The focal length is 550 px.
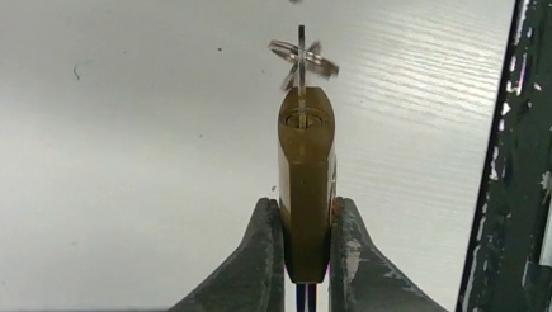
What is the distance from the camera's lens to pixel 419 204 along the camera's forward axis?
15.54 inches

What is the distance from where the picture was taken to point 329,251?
0.103 meters

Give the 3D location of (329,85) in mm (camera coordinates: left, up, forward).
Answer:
(-40, 52, 399)

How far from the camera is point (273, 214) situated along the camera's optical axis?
0.127m

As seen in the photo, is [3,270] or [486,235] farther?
[3,270]

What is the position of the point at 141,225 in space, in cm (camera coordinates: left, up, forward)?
(9.7, -5.0, 40.9)

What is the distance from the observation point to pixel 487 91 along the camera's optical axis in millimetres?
391

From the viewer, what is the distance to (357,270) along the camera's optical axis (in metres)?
0.093

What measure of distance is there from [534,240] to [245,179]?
0.215 m

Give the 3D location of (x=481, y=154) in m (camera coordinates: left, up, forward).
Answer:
(-0.151, 0.001, 0.391)

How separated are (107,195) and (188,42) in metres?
0.127

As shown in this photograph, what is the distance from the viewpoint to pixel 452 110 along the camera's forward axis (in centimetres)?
39.3

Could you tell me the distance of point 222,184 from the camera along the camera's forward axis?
405 millimetres

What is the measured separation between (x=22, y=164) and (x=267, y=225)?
34.9 centimetres

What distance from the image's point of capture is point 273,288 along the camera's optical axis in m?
0.088

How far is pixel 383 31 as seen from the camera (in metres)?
0.396

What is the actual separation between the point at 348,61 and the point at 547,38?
0.148 metres

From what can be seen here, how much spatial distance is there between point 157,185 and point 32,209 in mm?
94

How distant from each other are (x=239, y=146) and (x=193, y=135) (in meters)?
0.034

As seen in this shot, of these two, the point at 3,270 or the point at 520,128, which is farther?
the point at 3,270
